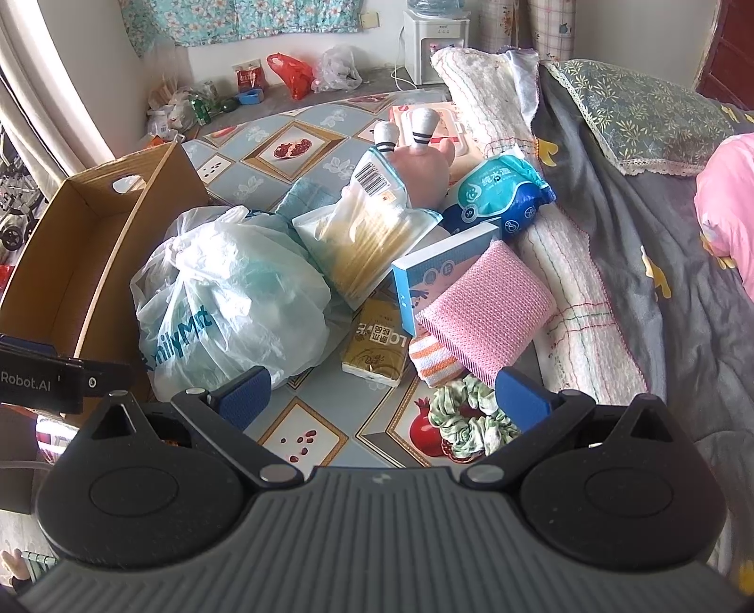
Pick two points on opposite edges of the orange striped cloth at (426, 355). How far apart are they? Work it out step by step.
Actual size ≈ 5.0 cm
Edge pixels: (411, 340), (450, 379)
Size in the image = sqrt((450 - 411)^2 + (379 - 340)^2) = 55 px
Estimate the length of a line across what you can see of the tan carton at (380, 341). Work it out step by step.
Actual size ≈ 7.9 cm
Edge pixels: (368, 380), (393, 302)
Size in the image = sqrt((393 - 368)^2 + (380 - 302)^2) = 82 px
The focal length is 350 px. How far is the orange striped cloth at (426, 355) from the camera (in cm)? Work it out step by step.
Depth = focal length * actual size / size in the image = 350 * 5.0 / 55 = 31.8 cm
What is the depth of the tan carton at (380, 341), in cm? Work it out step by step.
Depth = focal length * actual size / size in the image = 350 * 7.9 / 82 = 33.7 cm
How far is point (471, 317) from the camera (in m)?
0.274
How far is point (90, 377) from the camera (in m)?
0.121
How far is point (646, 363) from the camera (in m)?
0.259
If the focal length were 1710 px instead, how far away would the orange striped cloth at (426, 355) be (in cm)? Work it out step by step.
Depth = focal length * actual size / size in the image = 1710 * 5.0 / 55 = 155.5 cm
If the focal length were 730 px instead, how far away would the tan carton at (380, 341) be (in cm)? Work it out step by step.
Depth = focal length * actual size / size in the image = 730 * 7.9 / 82 = 70.3 cm
